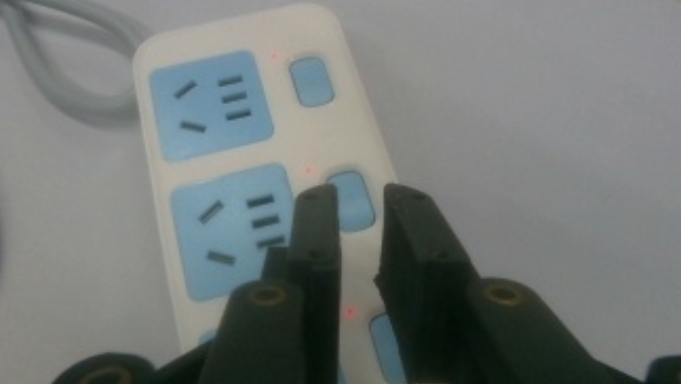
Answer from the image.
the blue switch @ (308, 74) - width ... 1 cm
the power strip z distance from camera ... 14 cm
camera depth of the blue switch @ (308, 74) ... 15 cm
